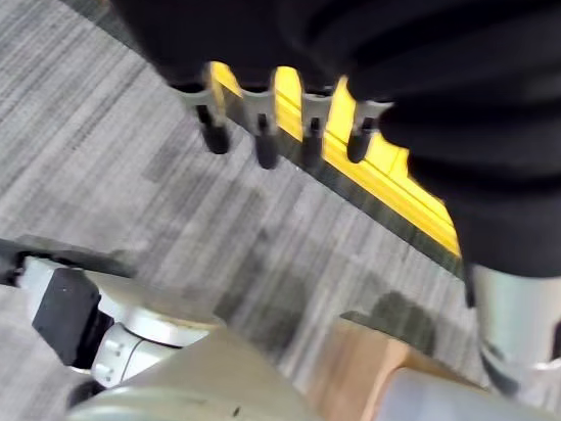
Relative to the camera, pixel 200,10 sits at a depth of 7 cm.
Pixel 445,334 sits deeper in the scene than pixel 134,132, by 10 cm.
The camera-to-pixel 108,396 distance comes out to 16 cm.
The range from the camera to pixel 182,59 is 9 cm.
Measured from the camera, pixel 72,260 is 52 cm away.
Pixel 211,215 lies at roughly 60 cm from the camera.
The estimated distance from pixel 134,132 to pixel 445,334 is 76 cm.
